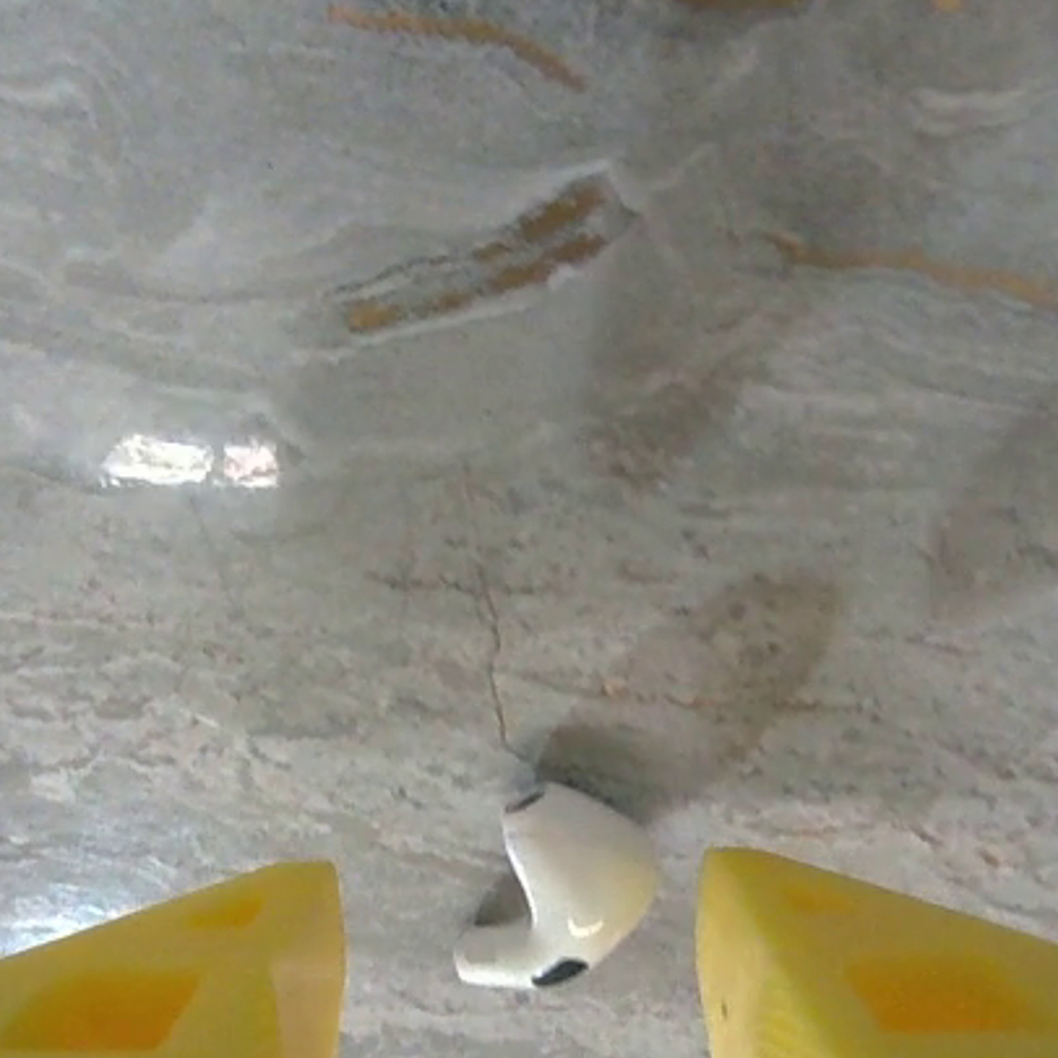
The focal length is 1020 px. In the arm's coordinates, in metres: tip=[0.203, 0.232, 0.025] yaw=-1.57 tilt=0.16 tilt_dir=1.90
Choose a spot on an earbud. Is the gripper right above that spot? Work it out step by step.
Earbud: at (585, 863)
Where the gripper would land: (532, 833)
Error right in the picture ~ 0.005 m
Error up in the picture ~ -0.002 m
Picture right, in the arm's axes = (cos(yaw), sin(yaw)) = (cos(-1.57), sin(-1.57)) = (0.001, -1.000)
Picture up, in the arm's axes = (-sin(yaw), cos(yaw)) = (1.000, 0.001)
Move = error right * picture right + error up * picture up = 0.005 * (0.001, -1.000) + (-0.002) * (1.000, 0.001) = (-0.002, -0.005) m
New position = tip + move = (0.203, 0.232) + (-0.002, -0.005) = (0.201, 0.227) m
Length of the move = sqrt((-0.002)**2 + (-0.005)**2) = 0.005 m
Lined up (within 0.02 m)? 0.005 < 0.02, so yes
